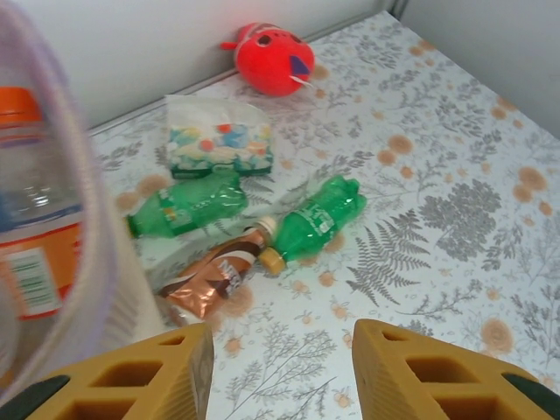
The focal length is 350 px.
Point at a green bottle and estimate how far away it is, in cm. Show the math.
Location: (184, 207)
Edges: (177, 184), (193, 230)
Apparent size = √((193 - 177)² + (230 - 184)²) = 49 px
Actual size ≈ 5.8 cm
Distance = focal length × actual size / apparent size = 350 × 5.8 / 49 = 41.4 cm
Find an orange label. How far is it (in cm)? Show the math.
Location: (38, 262)
Edges: (40, 224), (40, 317)
Apparent size = 317 - 224 = 93 px
Actual size ≈ 4.5 cm
Distance = focal length × actual size / apparent size = 350 × 4.5 / 93 = 16.9 cm
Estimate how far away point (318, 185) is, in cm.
50.4
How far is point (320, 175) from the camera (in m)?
0.51
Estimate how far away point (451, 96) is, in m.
0.63
